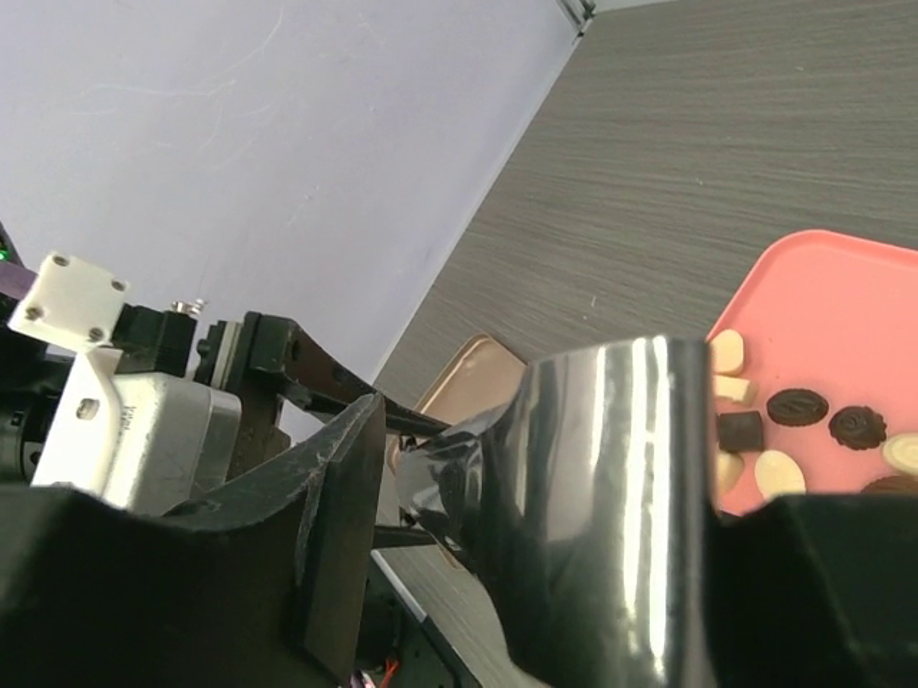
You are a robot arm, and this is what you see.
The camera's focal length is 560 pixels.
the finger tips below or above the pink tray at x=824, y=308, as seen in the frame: Below.
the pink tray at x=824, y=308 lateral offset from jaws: 0.260 metres to the right.
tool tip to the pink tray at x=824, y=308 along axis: 0.192 metres.
